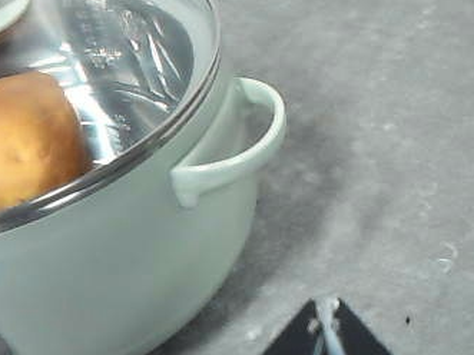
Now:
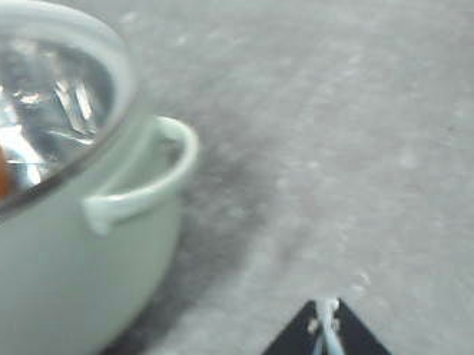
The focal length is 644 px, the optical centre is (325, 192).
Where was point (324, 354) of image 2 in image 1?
on the gripper
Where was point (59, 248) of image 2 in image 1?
[146, 221]
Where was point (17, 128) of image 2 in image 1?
[87, 86]
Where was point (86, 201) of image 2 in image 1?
[171, 171]
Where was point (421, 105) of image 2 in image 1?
out of view
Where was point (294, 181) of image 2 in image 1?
[369, 143]
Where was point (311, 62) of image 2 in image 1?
[380, 14]
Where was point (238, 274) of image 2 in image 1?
[316, 243]
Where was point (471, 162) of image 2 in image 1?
out of view
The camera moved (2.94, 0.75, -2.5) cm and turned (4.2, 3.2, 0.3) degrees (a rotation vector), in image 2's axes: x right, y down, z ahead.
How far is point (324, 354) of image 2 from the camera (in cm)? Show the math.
Match in image 1: it moves with the camera, so can't triangulate
Depth ≈ 10.9 cm
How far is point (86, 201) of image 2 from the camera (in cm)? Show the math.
Match in image 1: (171, 171)
Lens distortion: small
Without the rotation = (171, 171) rotated by (-4.2, -3.2, -0.3) degrees = (132, 219)
Parallax in x = 132 − 86 = 46 px
Pixels from centre = 132 − 325 = -193 px
Depth = (focal length × move right − pixels from centre × move ahead) / parallax = (644 × 2.94 − (-193) × (-2.5)) / 46 = (1893.36 − 482.5) / 46 = 1410.86 / 46 = 30.7 cm
